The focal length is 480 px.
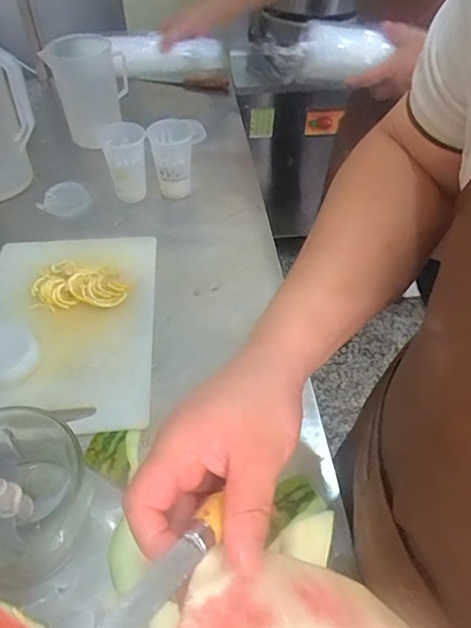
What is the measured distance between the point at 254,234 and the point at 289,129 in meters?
0.96

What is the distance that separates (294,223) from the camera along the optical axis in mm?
1992

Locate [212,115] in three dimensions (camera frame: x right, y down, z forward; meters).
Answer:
(-0.067, -0.581, 1.399)

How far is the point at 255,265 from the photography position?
0.87 m

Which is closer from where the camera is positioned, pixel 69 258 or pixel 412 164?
pixel 412 164

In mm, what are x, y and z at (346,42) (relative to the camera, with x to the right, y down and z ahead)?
(184, -452, 795)

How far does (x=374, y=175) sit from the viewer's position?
1.218 feet

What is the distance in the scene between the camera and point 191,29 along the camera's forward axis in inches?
45.67

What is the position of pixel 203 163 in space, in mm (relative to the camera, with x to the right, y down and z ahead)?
(-97, -454, 1437)

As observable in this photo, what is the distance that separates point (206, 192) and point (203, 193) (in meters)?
0.01

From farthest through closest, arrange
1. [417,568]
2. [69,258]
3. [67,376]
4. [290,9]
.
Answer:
[290,9], [69,258], [67,376], [417,568]

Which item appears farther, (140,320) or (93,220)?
(93,220)

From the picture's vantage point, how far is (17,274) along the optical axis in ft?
2.66

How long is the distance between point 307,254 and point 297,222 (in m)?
1.67

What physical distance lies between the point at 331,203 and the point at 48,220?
719 millimetres

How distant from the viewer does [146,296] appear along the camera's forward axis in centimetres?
79.1

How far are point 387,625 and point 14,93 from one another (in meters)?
0.99

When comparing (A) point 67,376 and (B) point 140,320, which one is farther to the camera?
(B) point 140,320

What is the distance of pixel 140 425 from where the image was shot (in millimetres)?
639

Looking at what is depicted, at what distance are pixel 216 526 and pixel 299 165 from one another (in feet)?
5.75

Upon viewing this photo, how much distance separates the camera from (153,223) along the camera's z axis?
3.089ft

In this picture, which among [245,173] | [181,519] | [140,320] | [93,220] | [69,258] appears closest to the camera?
[181,519]

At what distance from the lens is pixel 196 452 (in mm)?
271
